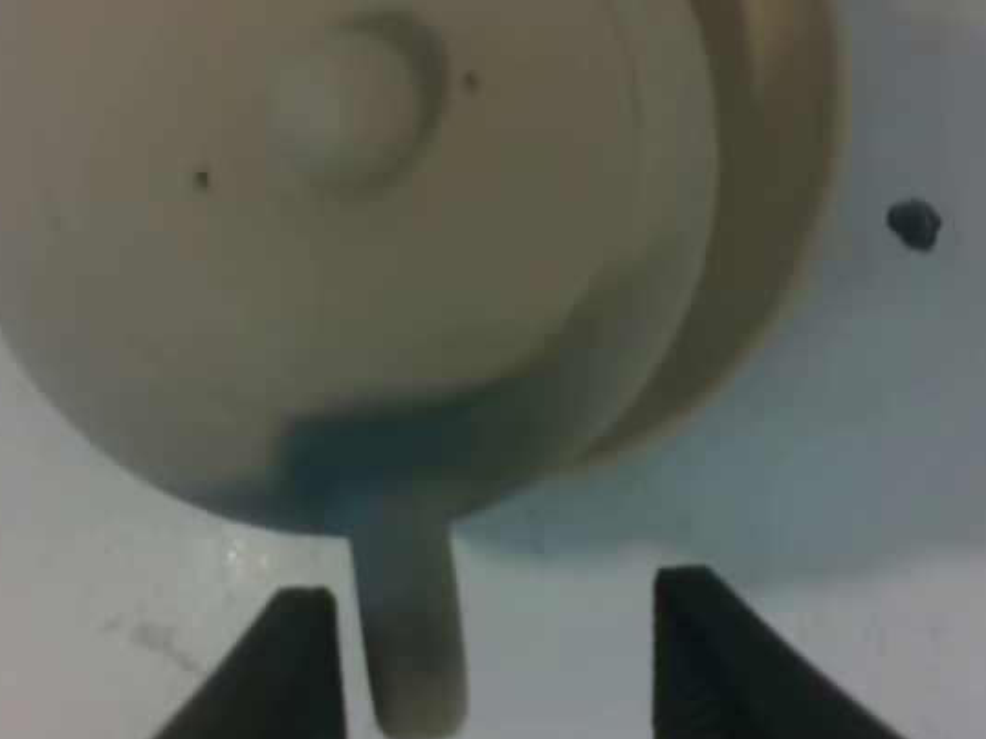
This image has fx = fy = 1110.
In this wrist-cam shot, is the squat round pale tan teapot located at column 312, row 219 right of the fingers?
no
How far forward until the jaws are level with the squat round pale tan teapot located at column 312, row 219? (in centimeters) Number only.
1.2
